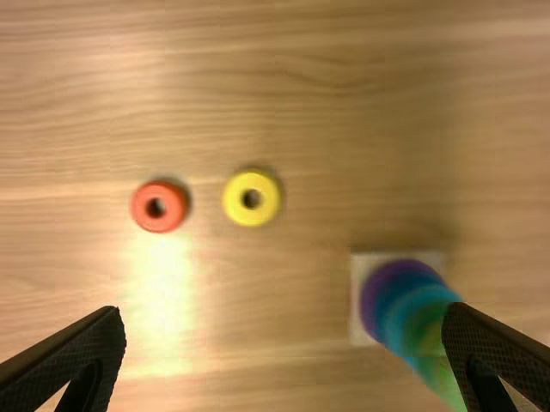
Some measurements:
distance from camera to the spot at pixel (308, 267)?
Around 30.0 cm.
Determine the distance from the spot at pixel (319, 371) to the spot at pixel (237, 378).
Around 7.6 cm.
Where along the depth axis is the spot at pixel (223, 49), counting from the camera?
Around 27.0 cm.
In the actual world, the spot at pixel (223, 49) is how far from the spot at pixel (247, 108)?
Around 5.0 cm.
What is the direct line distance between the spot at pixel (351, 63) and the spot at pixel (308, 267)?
Around 17.9 cm.
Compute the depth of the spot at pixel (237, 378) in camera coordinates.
Around 30.7 cm.
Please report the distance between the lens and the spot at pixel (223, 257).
Around 29.2 cm.
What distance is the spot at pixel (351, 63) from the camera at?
Around 28.1 cm.
